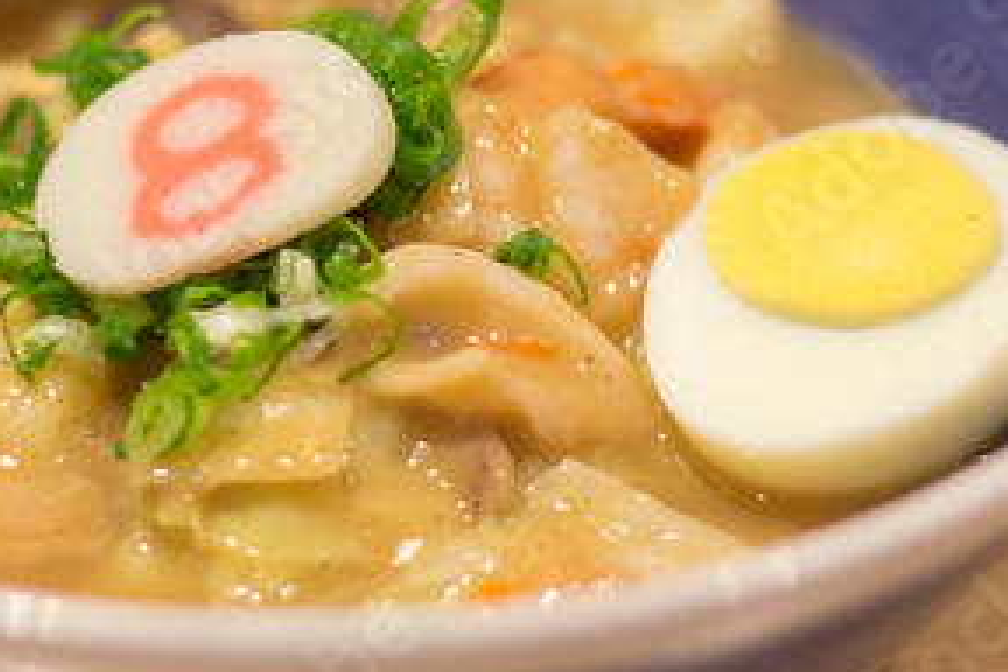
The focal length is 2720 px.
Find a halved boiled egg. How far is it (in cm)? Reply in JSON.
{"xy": [862, 302], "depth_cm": 30.2}
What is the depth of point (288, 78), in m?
0.31
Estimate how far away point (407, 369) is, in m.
0.30
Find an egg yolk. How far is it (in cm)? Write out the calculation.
Location: (852, 229)
Opposite edges: (708, 232), (995, 225)
Apparent span = sqrt((995 - 708)**2 + (232 - 225)**2) = 287 px
Real span ~ 3.3 cm
Distance = focal length * real span / apparent span = 2720 * 3.3 / 287 = 31.3 cm
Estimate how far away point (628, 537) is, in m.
0.29
